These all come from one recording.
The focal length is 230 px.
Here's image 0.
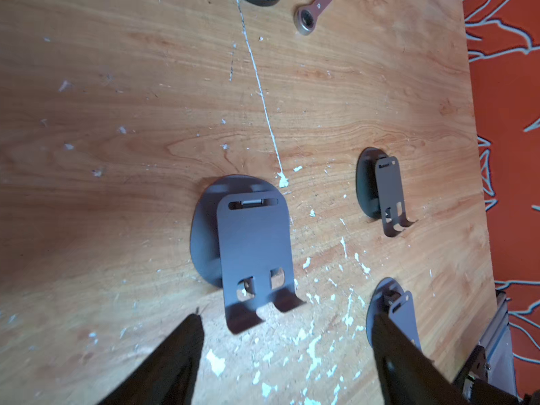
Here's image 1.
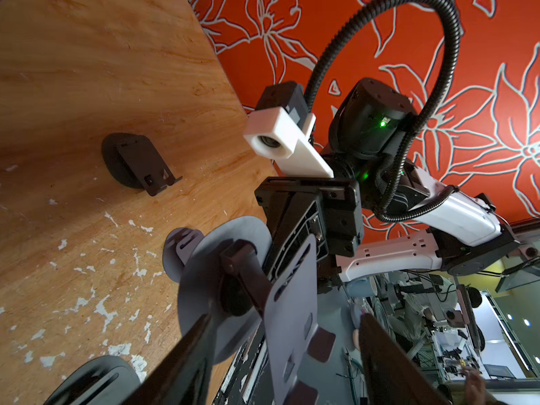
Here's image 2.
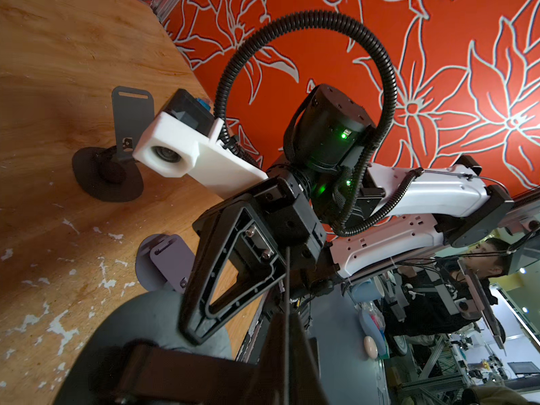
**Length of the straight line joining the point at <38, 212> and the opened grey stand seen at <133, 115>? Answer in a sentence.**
The 3D distance between the point at <38, 212> and the opened grey stand seen at <133, 115> comes to 0.137 metres.

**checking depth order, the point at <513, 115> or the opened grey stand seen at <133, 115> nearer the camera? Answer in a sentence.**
Between the point at <513, 115> and the opened grey stand seen at <133, 115>, the one that comes first in depth is the opened grey stand seen at <133, 115>.

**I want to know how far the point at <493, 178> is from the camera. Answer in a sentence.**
Measured from the camera, the point at <493, 178> is 0.584 metres away.

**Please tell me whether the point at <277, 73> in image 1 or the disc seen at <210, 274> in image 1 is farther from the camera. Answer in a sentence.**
Out of the point at <277, 73> in image 1 and the disc seen at <210, 274> in image 1, the one further from the camera is the point at <277, 73> in image 1.

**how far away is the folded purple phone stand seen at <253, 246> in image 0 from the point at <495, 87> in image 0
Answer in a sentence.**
The distance separating the point at <495, 87> in image 0 and the folded purple phone stand seen at <253, 246> in image 0 is roughly 0.704 metres.

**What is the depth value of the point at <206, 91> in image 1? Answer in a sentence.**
Looking through the camera, the point at <206, 91> in image 1 is about 0.560 metres away.

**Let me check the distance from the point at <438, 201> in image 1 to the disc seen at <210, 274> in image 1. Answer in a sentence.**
A string stretched from the point at <438, 201> in image 1 to the disc seen at <210, 274> in image 1 would measure 0.306 metres.

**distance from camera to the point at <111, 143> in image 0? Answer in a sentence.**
The point at <111, 143> in image 0 appears at a camera distance of 0.142 metres.

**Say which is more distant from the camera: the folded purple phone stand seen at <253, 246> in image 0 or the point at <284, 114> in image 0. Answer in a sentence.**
Ranking the folded purple phone stand seen at <253, 246> in image 0 and the point at <284, 114> in image 0 by depth, the farther comes out as the point at <284, 114> in image 0.

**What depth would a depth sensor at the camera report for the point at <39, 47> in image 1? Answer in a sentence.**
The camera sees the point at <39, 47> in image 1 at a depth of 0.298 metres.

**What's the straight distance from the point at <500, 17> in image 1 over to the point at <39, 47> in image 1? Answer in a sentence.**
Taking depth into account, the point at <500, 17> in image 1 and the point at <39, 47> in image 1 are 0.846 metres apart.

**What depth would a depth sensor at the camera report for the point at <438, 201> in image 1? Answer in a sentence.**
The image puts the point at <438, 201> in image 1 at a depth of 0.290 metres.

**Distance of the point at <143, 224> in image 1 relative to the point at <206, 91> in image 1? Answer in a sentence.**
Measured in 3D, the distance from the point at <206, 91> in image 1 to the point at <143, 224> in image 1 is 0.364 metres.

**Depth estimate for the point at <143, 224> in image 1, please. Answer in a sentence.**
The camera is separated from the point at <143, 224> in image 1 by 0.332 metres.

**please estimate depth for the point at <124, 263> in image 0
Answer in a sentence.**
The camera is separated from the point at <124, 263> in image 0 by 0.144 metres.

